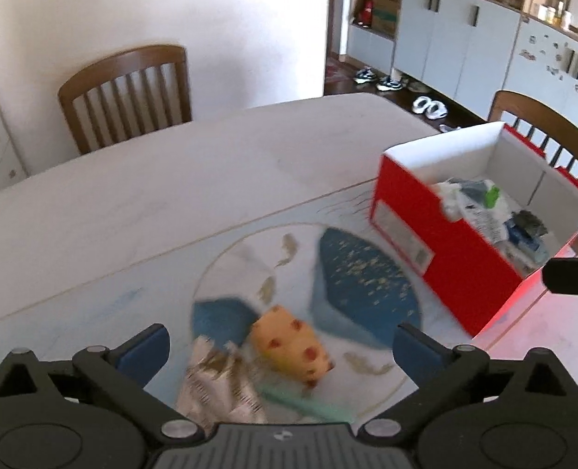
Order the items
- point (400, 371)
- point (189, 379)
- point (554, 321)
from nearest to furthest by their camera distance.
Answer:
1. point (189, 379)
2. point (400, 371)
3. point (554, 321)

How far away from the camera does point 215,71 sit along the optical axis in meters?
1.196

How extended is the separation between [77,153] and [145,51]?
47.0 centimetres

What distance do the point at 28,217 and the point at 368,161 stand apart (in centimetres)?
56.7

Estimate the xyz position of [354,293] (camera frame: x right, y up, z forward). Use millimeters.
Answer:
(73, -65, 376)

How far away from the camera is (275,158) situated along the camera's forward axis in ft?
1.794

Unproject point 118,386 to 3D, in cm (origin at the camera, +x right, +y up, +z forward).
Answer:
(-4.1, -3.6, 7.1)

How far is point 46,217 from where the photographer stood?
0.448 m

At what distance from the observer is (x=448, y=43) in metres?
1.942

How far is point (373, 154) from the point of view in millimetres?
567

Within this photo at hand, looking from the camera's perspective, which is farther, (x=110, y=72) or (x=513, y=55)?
(x=513, y=55)

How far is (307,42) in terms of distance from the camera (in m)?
1.284

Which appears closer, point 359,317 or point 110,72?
point 359,317

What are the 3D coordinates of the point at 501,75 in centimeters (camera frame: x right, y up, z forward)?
(131.6, 99.2, 168.7)

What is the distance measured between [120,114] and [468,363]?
1.253 meters

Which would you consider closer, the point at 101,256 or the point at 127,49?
the point at 101,256

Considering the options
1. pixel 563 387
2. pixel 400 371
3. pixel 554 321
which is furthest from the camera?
pixel 554 321

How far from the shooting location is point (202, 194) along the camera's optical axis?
48.3 centimetres

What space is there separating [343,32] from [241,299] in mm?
3166

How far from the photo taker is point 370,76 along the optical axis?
8.619 ft

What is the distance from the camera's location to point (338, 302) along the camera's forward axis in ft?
1.205

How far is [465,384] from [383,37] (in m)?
3.005

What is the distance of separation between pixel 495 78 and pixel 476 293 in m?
2.093
